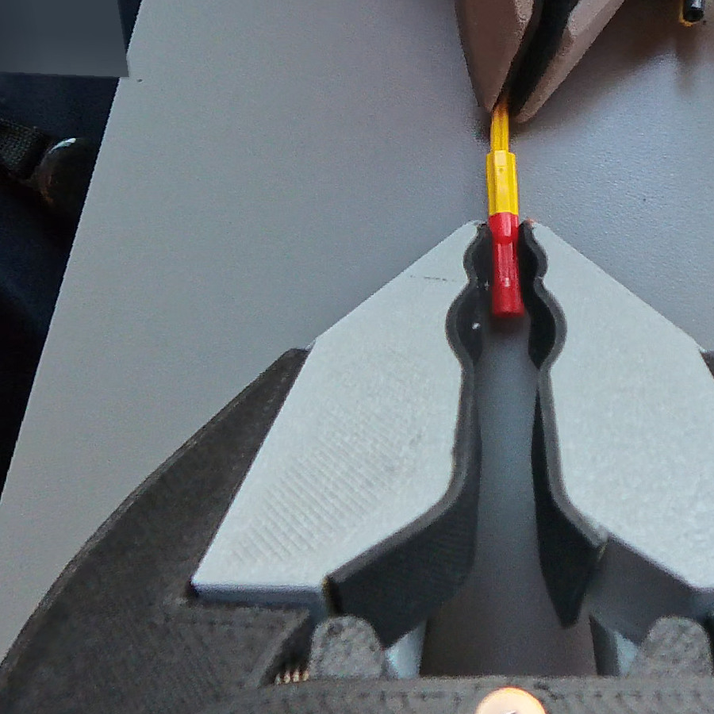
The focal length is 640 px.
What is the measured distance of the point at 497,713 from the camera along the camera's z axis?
54mm

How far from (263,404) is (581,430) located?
43 mm

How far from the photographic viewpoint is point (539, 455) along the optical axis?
8.2 cm

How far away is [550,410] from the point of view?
84 millimetres

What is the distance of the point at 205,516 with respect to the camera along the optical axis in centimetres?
7.9

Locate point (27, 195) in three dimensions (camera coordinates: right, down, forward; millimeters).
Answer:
(-106, -56, 242)

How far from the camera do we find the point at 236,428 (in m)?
0.089

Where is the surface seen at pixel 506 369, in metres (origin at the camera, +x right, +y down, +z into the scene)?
(0.035, 0.003, 0.145)

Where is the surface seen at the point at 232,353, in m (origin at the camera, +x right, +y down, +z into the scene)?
(-0.029, -0.002, 0.174)

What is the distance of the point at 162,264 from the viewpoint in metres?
0.186

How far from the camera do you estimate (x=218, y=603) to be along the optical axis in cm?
7.1

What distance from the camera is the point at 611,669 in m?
0.121

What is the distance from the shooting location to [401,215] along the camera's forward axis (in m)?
0.161
